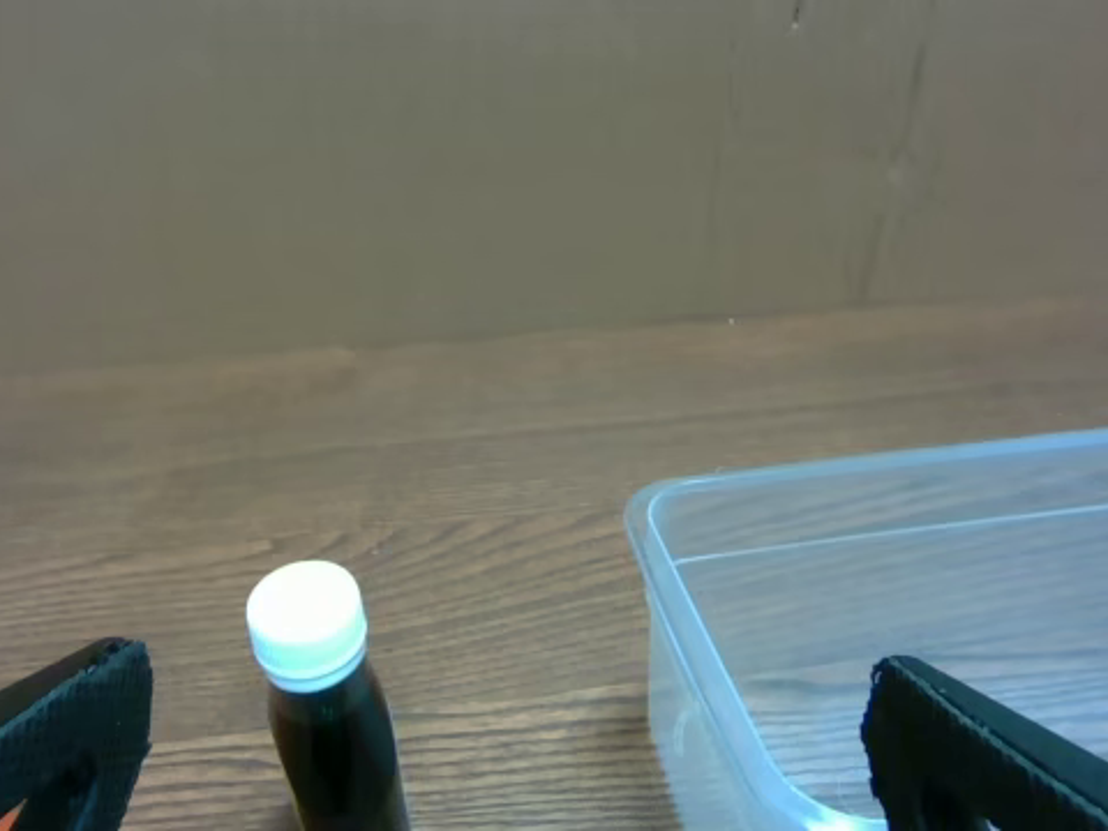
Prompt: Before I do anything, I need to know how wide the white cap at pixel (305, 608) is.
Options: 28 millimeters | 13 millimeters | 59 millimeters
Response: 28 millimeters

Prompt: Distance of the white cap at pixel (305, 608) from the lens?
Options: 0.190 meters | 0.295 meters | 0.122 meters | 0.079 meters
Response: 0.190 meters

